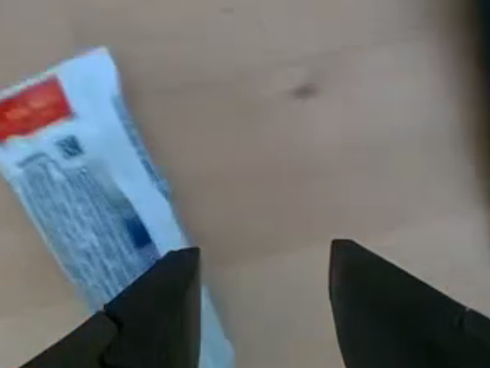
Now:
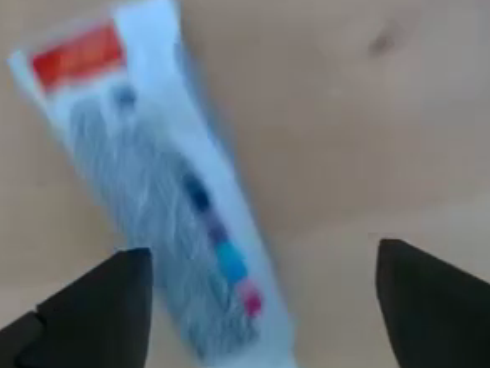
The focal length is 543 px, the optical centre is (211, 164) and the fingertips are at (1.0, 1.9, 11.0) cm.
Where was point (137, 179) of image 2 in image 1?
[83, 219]
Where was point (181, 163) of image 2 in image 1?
[122, 202]
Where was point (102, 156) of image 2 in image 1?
[50, 198]
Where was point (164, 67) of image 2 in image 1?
[106, 115]
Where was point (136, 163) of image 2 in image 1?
[82, 204]
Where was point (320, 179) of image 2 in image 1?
[254, 213]
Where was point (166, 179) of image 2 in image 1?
[109, 219]
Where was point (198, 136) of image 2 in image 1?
[137, 177]
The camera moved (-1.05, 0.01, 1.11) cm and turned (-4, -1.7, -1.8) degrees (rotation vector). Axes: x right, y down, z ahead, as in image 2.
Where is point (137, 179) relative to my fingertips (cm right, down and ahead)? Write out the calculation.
Match in image 1: (83, 219)
Lens distortion: small
With the camera's turn undone = (83, 219) rotated by (4, 1.7, 1.8) degrees = (99, 177)
Parallax in x = 99 - 137 = -38 px
Pixels from centre = 99 - 211 = -112 px
Depth = (focal length * move right - pixels from centre * move ahead) / parallax = (543 * (-1.05) - (-112) * 1.11) / (-38) = (-570.15 - (-124.32)) / (-38) = -445.83 / (-38) = 11.7 cm
Right of the camera = (x - centre x) * depth / focal length = (137 - 211) * 11.7 / 543 = -1.6 cm
Down from the camera = (y - centre y) * depth / focal length = (179 - 164) * 11.7 / 543 = 0.3 cm
From the fingertips = (right, down, depth) - fingertips = (-1.6, 0.3, 11.7) - (1.0, 1.9, 11.0) = (-2.6, -1.6, 0.7) cm
Between the fingers? maybe
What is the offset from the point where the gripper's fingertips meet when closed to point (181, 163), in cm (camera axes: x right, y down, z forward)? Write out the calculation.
Match in image 1: (122, 202)
Lens distortion: small
With the camera's turn undone = (122, 202) rotated by (4, 1.7, 1.8) degrees = (138, 161)
Parallax in x = 138 - 181 = -43 px
Pixels from centre = 138 - 211 = -73 px
Depth = (focal length * move right - pixels from centre * move ahead) / parallax = (543 * (-1.05) - (-73) * 1.11) / (-43) = (-570.15 - (-81.03)) / (-43) = -489.12 / (-43) = 11.4 cm
Right of the camera = (x - centre x) * depth / focal length = (181 - 211) * 11.4 / 543 = -0.6 cm
Down from the camera = (y - centre y) * depth / focal length = (163 - 164) * 11.4 / 543 = 0.0 cm
From the fingertips = (right, down, depth) - fingertips = (-0.6, 0.0, 11.4) - (1.0, 1.9, 11.0) = (-1.6, -1.9, 0.4) cm
Between the fingers? maybe
